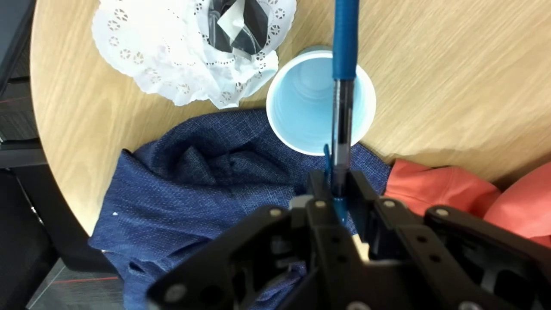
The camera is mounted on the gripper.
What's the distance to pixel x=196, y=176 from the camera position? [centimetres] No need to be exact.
Roughly 41 centimetres
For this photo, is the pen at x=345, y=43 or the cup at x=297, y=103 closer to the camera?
The pen
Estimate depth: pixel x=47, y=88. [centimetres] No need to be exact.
Roughly 43 centimetres
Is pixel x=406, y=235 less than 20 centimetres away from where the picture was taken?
Yes
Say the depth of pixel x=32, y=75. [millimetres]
Roughly 419 millimetres
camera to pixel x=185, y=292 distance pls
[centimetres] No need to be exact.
Roughly 8 centimetres
